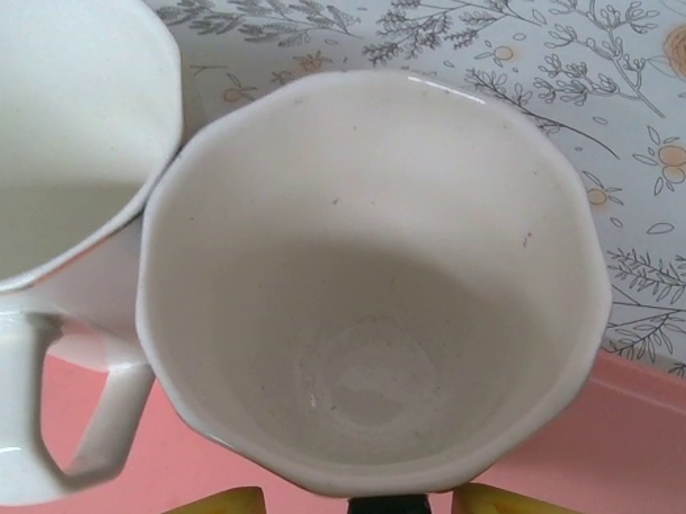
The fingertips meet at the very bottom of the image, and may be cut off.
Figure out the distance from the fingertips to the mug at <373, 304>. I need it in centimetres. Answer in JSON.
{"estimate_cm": 6}
